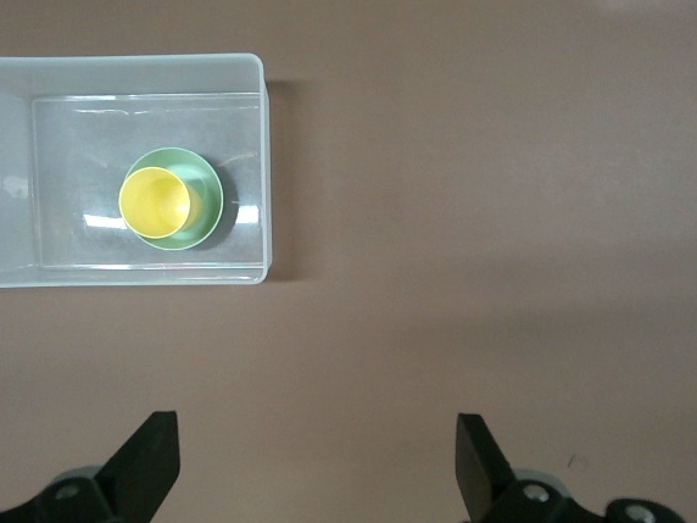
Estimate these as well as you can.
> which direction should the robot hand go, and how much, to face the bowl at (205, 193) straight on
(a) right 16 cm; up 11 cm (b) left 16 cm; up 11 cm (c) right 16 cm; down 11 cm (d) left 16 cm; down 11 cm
(b)
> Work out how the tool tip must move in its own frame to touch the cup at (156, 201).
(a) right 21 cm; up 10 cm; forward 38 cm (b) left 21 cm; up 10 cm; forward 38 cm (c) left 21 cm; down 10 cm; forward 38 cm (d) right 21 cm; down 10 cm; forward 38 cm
(b)
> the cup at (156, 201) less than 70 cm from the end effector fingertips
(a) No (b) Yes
(b)
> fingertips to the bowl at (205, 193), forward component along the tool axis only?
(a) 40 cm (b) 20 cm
(a)
